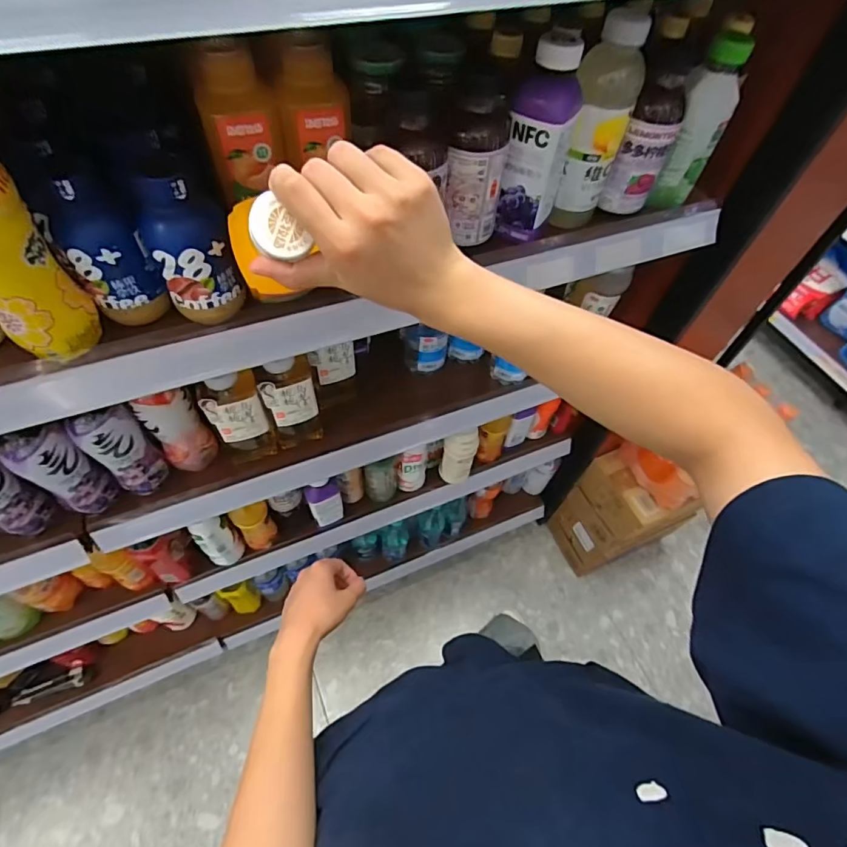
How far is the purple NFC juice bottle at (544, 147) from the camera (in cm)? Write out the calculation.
Edge pixels: (568, 29), (508, 238)
Physical span ≈ 22.2 cm
Span in the image = sqrt((568 - 508)^2 + (238 - 29)^2) = 217 px
Focal length ≈ 480 px
Distance = focal length * physical span / span in the image = 480 * 22.2 / 217 = 49.1 cm
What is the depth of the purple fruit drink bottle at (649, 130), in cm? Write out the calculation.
Edge pixels: (680, 47), (615, 214)
Physical span ≈ 19.7 cm
Span in the image = sqrt((680 - 615)^2 + (214 - 47)^2) = 179 px
Distance = focal length * physical span / span in the image = 480 * 19.7 / 179 = 52.8 cm
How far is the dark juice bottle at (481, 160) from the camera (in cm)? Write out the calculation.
Edge pixels: (487, 72), (467, 247)
Physical span ≈ 17.8 cm
Span in the image = sqrt((487 - 467)^2 + (247 - 72)^2) = 176 px
Distance = focal length * physical span / span in the image = 480 * 17.8 / 176 = 48.5 cm
